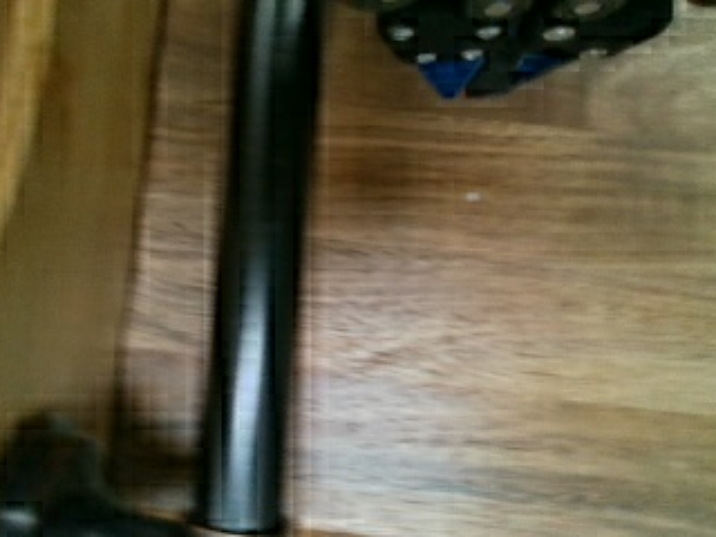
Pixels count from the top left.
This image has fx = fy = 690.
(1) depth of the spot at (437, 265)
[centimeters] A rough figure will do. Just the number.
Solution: 22
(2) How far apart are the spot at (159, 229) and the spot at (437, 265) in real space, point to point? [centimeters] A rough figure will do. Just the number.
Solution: 9
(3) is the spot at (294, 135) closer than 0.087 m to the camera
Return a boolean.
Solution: false
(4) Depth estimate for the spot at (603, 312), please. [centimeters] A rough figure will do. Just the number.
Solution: 22
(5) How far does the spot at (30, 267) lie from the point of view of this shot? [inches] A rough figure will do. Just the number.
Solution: 6
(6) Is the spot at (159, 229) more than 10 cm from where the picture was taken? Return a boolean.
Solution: true
